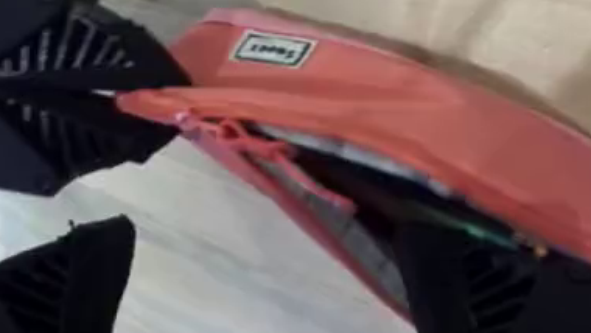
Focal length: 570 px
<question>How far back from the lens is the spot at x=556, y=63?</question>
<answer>Around 254 millimetres</answer>
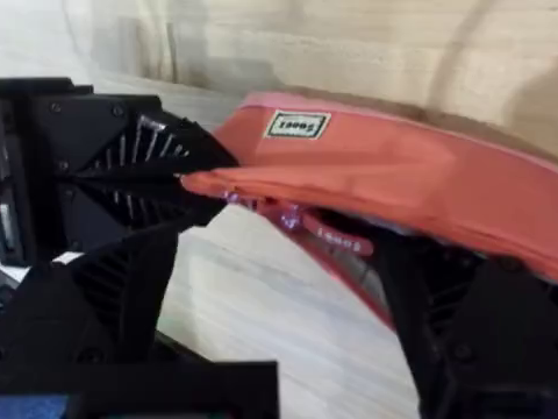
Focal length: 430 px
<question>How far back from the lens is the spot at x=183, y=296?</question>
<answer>Around 443 millimetres</answer>
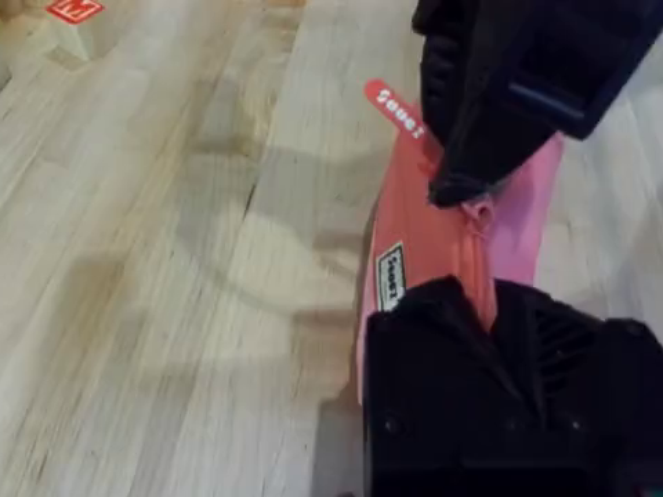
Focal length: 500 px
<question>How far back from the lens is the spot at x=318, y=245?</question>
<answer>Around 305 millimetres</answer>
